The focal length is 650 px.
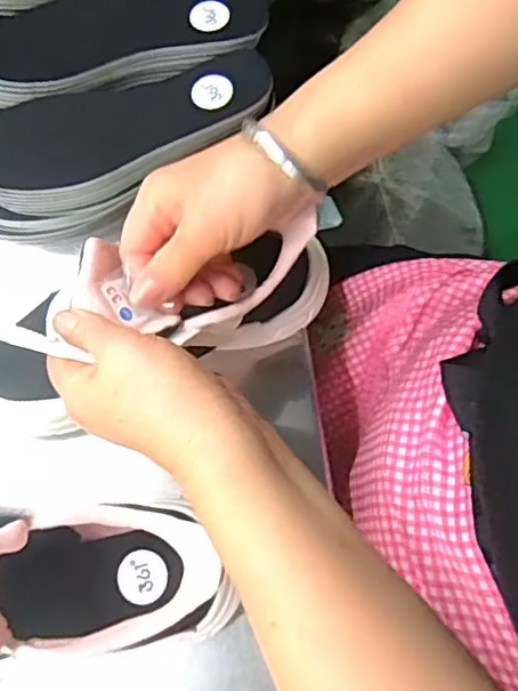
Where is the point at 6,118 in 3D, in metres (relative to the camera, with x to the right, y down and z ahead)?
(-0.173, -0.156, 0.408)

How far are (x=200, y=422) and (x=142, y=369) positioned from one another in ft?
0.109

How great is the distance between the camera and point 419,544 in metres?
0.350

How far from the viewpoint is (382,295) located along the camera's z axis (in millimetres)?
527

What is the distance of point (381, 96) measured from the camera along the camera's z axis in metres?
0.278

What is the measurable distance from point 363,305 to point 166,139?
0.700 ft

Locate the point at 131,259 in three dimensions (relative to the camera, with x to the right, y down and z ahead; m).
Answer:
(-0.064, -0.044, 0.315)

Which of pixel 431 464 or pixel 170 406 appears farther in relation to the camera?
pixel 431 464

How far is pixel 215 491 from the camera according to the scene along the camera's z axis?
26.3cm

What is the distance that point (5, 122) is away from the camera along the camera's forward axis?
40.6cm

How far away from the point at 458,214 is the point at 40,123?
0.877m

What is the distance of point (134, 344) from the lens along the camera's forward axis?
282mm

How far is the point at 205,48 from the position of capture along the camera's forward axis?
1.410 feet

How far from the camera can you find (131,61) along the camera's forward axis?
424mm

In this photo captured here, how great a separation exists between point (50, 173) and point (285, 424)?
27.2cm

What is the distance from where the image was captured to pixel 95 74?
1.384 ft

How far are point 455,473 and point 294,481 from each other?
0.342 ft

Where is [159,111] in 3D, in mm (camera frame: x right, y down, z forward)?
(-68, -160, 420)

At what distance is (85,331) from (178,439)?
0.073 m
